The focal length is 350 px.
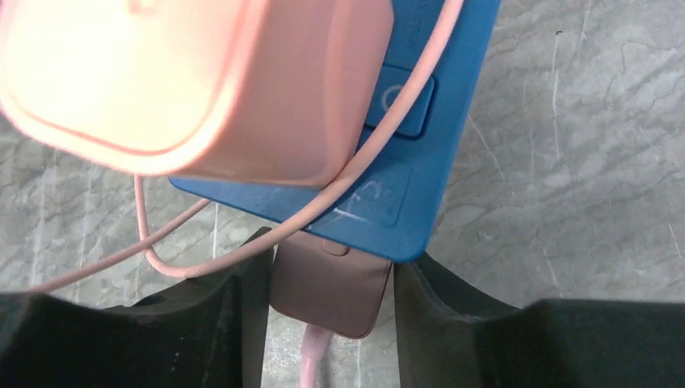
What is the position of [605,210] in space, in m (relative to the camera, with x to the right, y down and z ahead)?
(0.103, 0.007, 0.139)

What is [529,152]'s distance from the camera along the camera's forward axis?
0.472 feet

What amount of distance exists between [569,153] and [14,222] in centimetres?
28.1

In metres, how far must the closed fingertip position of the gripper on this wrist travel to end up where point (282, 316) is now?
0.049

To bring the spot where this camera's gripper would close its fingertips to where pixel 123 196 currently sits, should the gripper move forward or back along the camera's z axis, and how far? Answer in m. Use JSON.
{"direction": "forward", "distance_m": 0.030}

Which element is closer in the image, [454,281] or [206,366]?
[206,366]

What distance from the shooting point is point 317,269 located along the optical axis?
12.3 cm

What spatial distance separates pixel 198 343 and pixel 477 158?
125 millimetres

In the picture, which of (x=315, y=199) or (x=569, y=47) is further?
(x=569, y=47)

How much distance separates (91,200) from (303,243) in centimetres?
13.4

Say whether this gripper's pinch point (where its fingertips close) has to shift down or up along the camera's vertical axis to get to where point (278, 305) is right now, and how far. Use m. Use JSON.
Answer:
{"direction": "down", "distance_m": 0.021}

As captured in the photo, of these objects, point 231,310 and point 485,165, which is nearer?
point 231,310

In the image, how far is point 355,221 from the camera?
86mm

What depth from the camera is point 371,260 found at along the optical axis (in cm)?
12.2

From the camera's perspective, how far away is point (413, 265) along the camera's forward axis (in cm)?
9.9

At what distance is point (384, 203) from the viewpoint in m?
0.084

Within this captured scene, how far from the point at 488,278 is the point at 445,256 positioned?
0.064ft

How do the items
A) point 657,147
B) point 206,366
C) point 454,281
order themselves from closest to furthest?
point 206,366
point 454,281
point 657,147

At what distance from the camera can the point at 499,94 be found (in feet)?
0.479

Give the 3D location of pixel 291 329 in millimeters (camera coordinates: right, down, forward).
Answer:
(-27, 64, 163)

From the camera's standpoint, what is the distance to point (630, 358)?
0.030 m

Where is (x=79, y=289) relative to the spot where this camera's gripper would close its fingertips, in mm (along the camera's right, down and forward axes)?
(-137, 33, 35)

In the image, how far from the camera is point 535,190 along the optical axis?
144 millimetres

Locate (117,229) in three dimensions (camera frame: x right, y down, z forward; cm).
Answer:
(-12.0, 1.9, 18.0)

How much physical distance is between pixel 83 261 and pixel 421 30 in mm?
201

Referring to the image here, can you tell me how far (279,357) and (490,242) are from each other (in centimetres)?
11.0

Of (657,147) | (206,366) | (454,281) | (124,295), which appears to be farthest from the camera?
(124,295)
